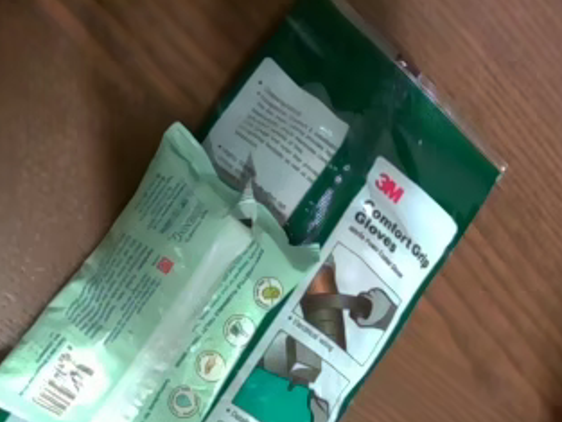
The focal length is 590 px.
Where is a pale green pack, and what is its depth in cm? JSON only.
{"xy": [112, 376], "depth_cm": 21.7}
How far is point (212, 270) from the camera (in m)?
0.22
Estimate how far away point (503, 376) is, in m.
0.32
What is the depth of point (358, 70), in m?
0.27
